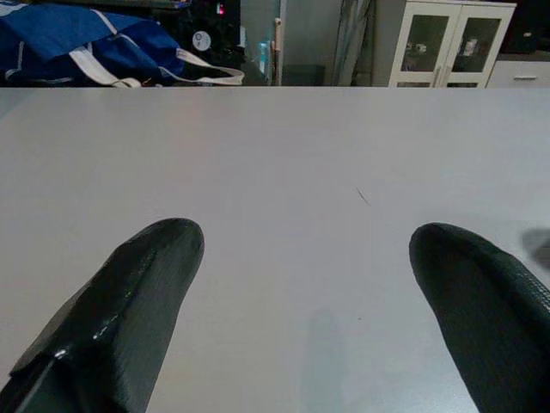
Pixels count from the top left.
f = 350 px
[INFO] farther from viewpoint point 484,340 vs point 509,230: point 509,230
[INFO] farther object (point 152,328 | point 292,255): point 292,255
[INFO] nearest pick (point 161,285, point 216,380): point 161,285
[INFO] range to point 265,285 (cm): 23
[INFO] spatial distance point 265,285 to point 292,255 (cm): 4
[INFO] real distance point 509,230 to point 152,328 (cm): 33
